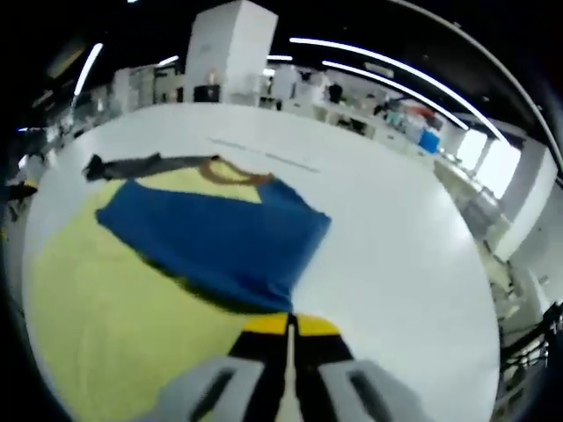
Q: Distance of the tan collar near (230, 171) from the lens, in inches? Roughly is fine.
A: About 11 inches.
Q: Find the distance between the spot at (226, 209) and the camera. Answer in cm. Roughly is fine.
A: Looks like 20 centimetres.
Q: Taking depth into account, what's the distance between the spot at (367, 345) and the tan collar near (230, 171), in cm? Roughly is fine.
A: About 29 centimetres apart.
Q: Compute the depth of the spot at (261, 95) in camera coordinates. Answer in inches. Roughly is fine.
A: Its depth is about 79 inches.
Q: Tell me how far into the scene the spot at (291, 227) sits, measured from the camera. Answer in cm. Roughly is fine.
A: 19 centimetres.
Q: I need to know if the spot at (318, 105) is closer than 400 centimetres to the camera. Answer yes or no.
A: Yes
